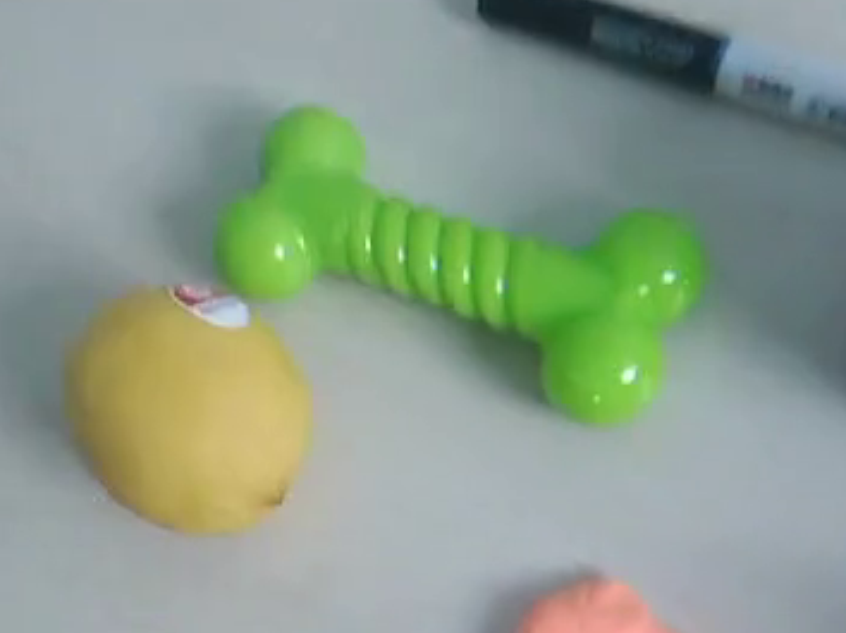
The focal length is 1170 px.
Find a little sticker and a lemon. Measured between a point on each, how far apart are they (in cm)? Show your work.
Little sticker: pixel (213, 306), depth ≈ 30.1 cm
Lemon: pixel (187, 412), depth ≈ 29.0 cm
Gap across the image ≈ 2.7 cm
Depth gap = 30.1 − 29.0 = 1.1 cm
Distance = √(gap across the image² + depth gap²) = √(2.7² + 1.1²) = 2.9 cm
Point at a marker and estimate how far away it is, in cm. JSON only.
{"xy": [725, 60], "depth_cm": 32.3}
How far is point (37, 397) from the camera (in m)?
0.355
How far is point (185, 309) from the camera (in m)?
0.297
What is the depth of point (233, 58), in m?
0.373
